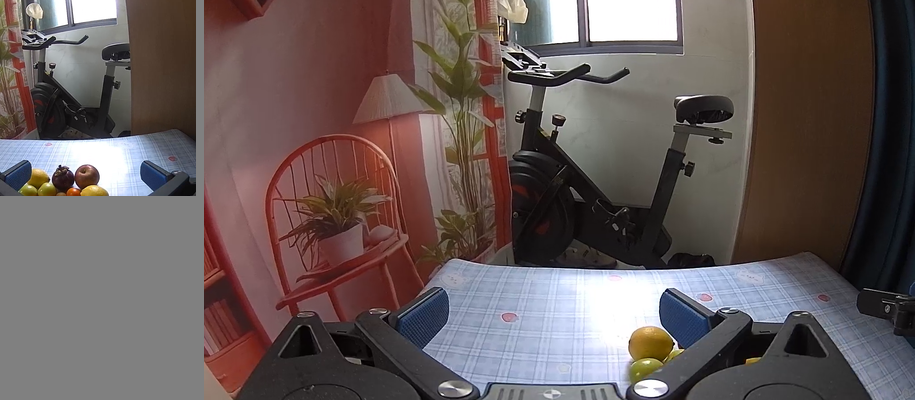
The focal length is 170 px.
Out of the checked tablecloth at <131, 152> and the exercise bike at <68, 97>, the one further from the camera is the exercise bike.
The straight-line distance between the exercise bike at <68, 97> and the checked tablecloth at <131, 152> is 81cm.
Looking through the camera, the spot at <36, 104> is about 137cm away.
The camera sees the spot at <18, 32> at a depth of 109cm.
